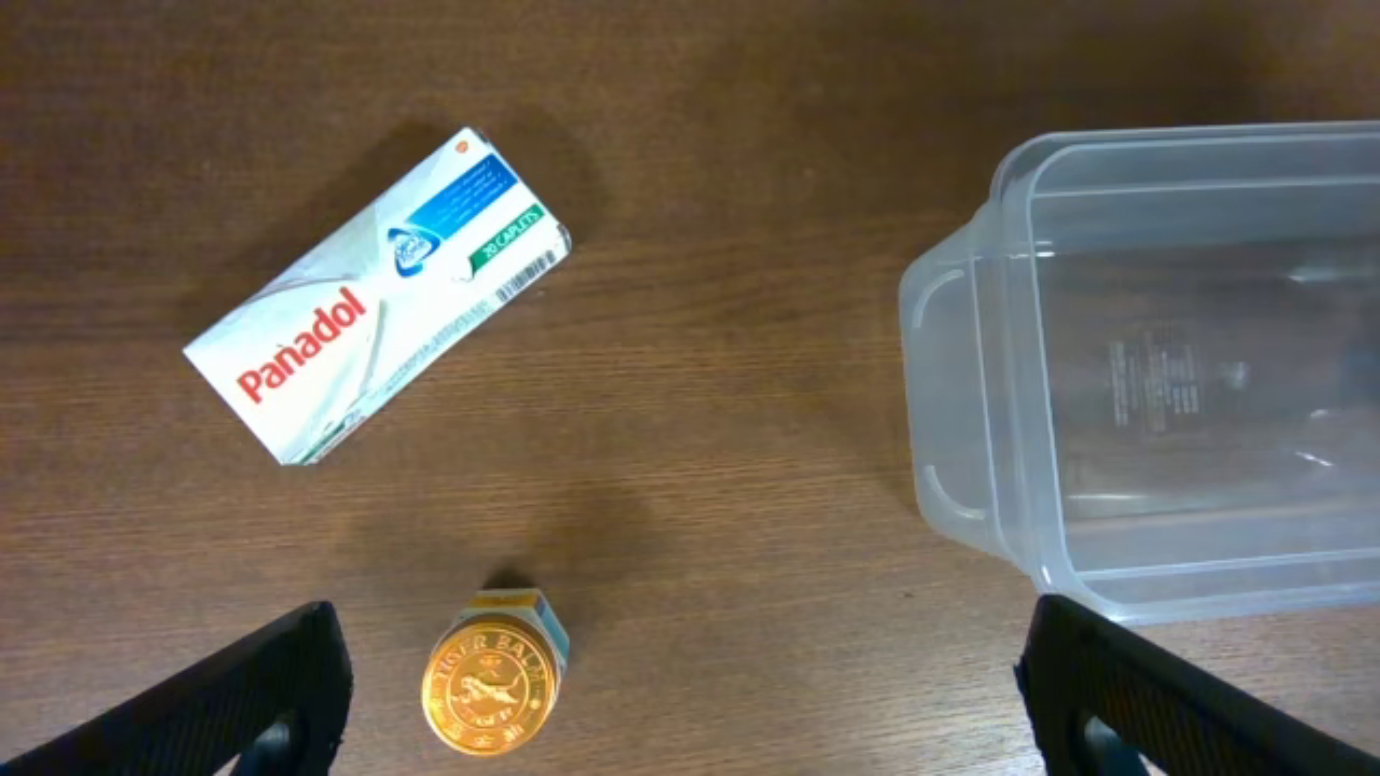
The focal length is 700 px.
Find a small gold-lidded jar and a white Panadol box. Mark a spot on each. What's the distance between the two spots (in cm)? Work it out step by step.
Small gold-lidded jar: at (497, 669), depth ≈ 20.4 cm
White Panadol box: at (318, 348), depth ≈ 22.7 cm
Offset across the image ≈ 11.5 cm
Depth offset = 22.7 - 20.4 = 2.3 cm
Straight-line distance = √(offset across the image² + depth offset²) = √(11.5² + 2.3²) = 11.7 cm
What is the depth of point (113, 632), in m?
0.240
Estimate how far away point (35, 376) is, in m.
0.243
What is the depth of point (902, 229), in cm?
28.6
